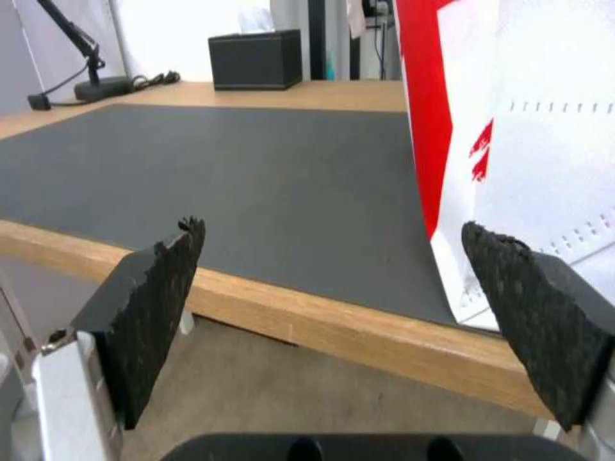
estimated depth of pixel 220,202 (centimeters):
33
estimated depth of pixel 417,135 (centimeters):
21
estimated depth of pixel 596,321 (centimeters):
7
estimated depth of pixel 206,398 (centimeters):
114
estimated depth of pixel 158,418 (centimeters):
108
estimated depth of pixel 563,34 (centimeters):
14
